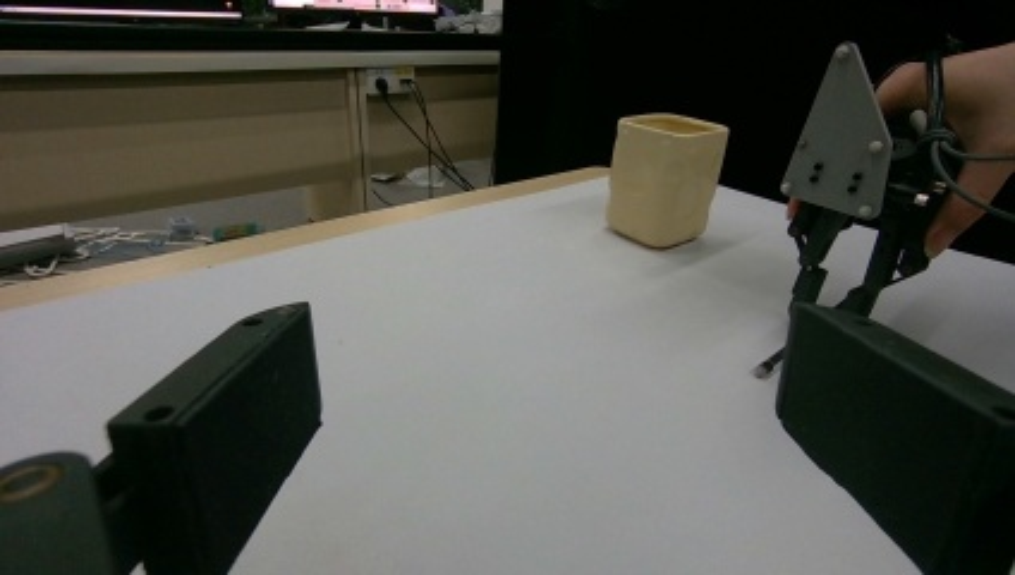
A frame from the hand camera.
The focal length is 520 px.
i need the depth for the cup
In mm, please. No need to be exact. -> 465mm
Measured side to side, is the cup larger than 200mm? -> no
